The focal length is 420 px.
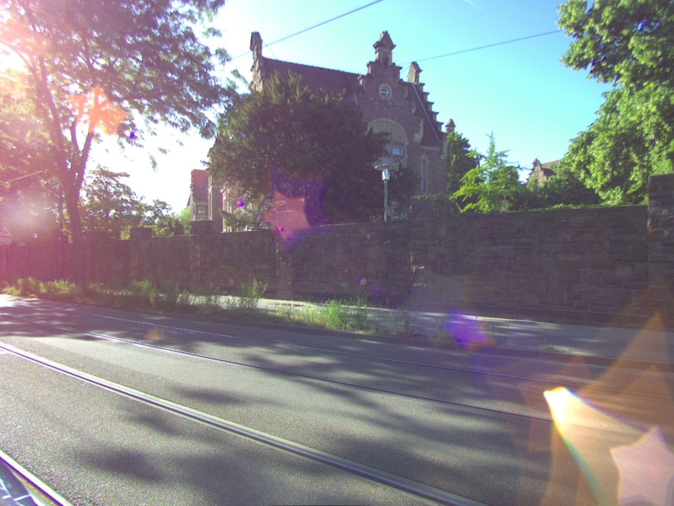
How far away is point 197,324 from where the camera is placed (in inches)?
390

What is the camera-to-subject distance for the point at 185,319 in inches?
415

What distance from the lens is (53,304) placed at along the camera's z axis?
14894 millimetres

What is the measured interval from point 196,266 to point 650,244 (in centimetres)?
1388

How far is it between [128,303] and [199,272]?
134 inches

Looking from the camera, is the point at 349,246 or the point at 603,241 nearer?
the point at 603,241

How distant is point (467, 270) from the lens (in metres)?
10.00

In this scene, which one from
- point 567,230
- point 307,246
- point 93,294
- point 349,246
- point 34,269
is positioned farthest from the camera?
point 34,269

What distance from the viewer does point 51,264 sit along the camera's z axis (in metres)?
24.9

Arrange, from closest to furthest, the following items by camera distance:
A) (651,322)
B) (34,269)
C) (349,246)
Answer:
(651,322), (349,246), (34,269)

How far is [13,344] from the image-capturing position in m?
7.41

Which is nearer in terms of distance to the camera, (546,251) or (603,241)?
(603,241)

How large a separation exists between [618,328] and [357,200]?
12.1 m

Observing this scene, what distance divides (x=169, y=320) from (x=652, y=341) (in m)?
10.0

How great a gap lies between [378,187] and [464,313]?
9580mm

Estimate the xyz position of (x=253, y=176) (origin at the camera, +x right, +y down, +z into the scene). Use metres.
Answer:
(-3.96, -3.56, 19.83)

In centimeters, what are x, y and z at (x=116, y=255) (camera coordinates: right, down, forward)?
(-1083, 13, 2018)

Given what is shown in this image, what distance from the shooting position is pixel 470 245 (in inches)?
391

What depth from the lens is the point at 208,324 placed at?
991cm

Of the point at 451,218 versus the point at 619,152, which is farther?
the point at 619,152

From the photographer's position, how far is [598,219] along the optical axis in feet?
27.7

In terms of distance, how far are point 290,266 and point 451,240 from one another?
204 inches

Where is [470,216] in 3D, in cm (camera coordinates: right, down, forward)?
(311, -84, 993)
